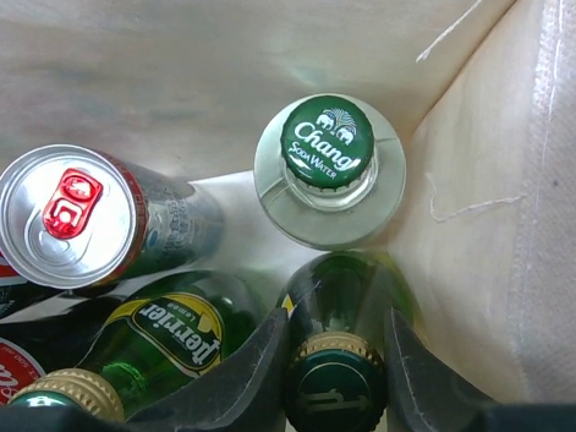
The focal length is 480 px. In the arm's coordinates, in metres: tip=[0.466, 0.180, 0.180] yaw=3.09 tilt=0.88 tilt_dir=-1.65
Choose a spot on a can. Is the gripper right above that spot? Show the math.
Can: at (69, 213)
Where the gripper would land: (339, 321)
Error right in the image ≈ -0.096 m
Error up in the image ≈ 0.037 m
Image right, in the arm's axes = (cos(yaw), sin(yaw)) = (cos(3.09), sin(3.09)) = (-0.999, 0.052)
Image up, in the arm's axes = (-sin(yaw), cos(yaw)) = (-0.052, -0.999)
Move = error right * image right + error up * image up = -0.096 * (-0.999, 0.052) + 0.037 * (-0.052, -0.999) = (0.094, -0.042) m
Goal = tip + move = (0.466, 0.180) + (0.094, -0.042) = (0.560, 0.138) m
Distance to move = sqrt(0.094^2 + (-0.042)^2) = 0.103 m
Lined up (within 0.02 m)? 0.103 >= 0.02, so no
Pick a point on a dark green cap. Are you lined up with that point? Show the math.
Dark green cap: at (334, 393)
Where the gripper would land: (339, 321)
Error right in the image ≈ -0.001 m
Error up in the image ≈ -0.014 m
Image right, in the arm's axes = (cos(yaw), sin(yaw)) = (cos(3.09), sin(3.09)) = (-0.999, 0.052)
Image up, in the arm's axes = (-sin(yaw), cos(yaw)) = (-0.052, -0.999)
Move = error right * image right + error up * image up = -0.001 * (-0.999, 0.052) + (-0.014) * (-0.052, -0.999) = (0.002, 0.014) m
Goal = tip + move = (0.466, 0.180) + (0.002, 0.014) = (0.468, 0.194) m
Distance to move = sqrt(0.002^2 + 0.014^2) = 0.014 m
Lined up (within 0.02 m)? 0.014 < 0.02, so yes
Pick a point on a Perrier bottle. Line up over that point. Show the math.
Perrier bottle: at (162, 331)
Where the gripper would land: (339, 321)
Error right in the image ≈ -0.065 m
Error up in the image ≈ -0.005 m
Image right, in the arm's axes = (cos(yaw), sin(yaw)) = (cos(3.09), sin(3.09)) = (-0.999, 0.052)
Image up, in the arm's axes = (-sin(yaw), cos(yaw)) = (-0.052, -0.999)
Move = error right * image right + error up * image up = -0.065 * (-0.999, 0.052) + (-0.005) * (-0.052, -0.999) = (0.065, 0.002) m
Goal = tip + move = (0.466, 0.180) + (0.065, 0.002) = (0.531, 0.182) m
Distance to move = sqrt(0.065^2 + 0.002^2) = 0.065 m
Lined up to begin with (within 0.02 m)? 0.065 >= 0.02, so no
